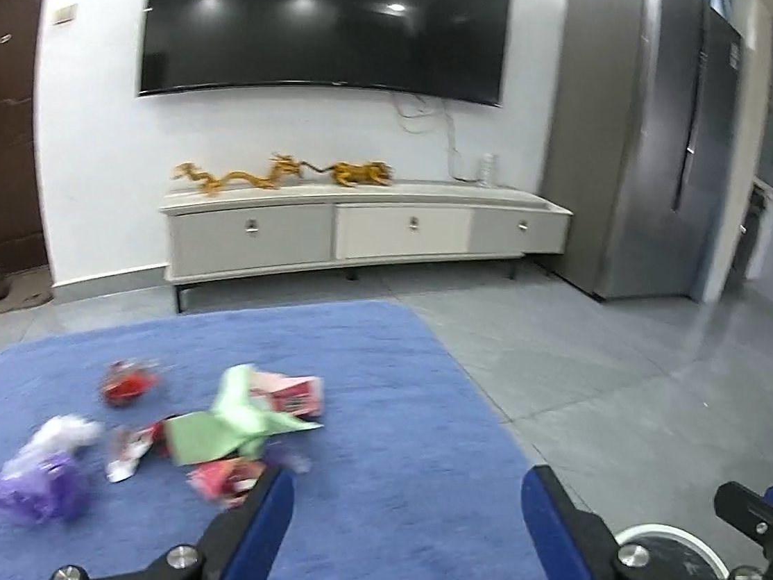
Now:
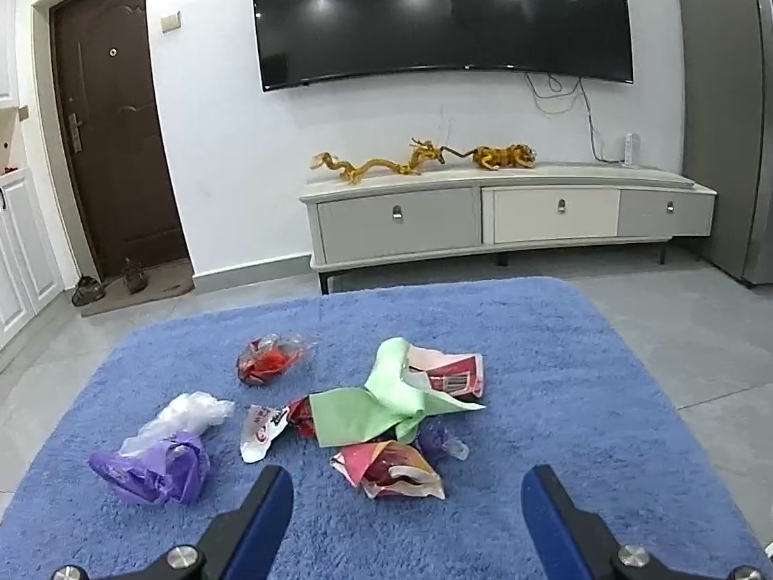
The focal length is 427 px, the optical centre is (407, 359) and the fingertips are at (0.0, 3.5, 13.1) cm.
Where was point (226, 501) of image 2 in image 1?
[102, 517]
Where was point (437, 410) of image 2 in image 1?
[278, 430]
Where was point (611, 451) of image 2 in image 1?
[438, 461]
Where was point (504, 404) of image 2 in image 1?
[340, 422]
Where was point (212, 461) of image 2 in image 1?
[88, 480]
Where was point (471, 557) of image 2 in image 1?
[317, 557]
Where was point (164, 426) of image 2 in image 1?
[40, 448]
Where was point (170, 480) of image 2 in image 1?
[51, 500]
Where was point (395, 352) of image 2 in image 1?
[239, 378]
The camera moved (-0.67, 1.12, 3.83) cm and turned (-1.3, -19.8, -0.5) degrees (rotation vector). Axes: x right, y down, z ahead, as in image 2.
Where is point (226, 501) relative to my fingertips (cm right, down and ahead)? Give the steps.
Match in image 1: (102, 517)
Lens distortion: too large to triangulate
Depth ≈ 25.9 cm
Right of the camera ≈ -12.3 cm
Down from the camera ≈ 9.6 cm
Offset = (right, down, depth) - fingertips = (-12.3, 9.6, 25.9) - (0.0, 3.5, 13.1) = (-12.3, 6.1, 12.8) cm
Would the fingertips close on that exact spot? no
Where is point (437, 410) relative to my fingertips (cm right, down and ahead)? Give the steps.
Match in image 1: (278, 430)
Lens distortion: small
With the camera's turn undone = (278, 430) rotated by (1.3, 19.8, 0.5) degrees = (429, 417)
Parallax in x = 429 - 437 = -8 px, too small to triangulate
Depth ≈ 25.4 cm
Right of the camera = (x - centre x) * depth / focal length = (437 - 407) * 25.4 / 427 = 1.8 cm
Down from the camera = (y - centre y) * depth / focal length = (410 - 359) * 25.4 / 427 = 3.0 cm
Offset = (right, down, depth) - fingertips = (1.8, 3.0, 25.4) - (0.0, 3.5, 13.1) = (1.8, -0.5, 12.3) cm
Would the fingertips close on that exact spot? no
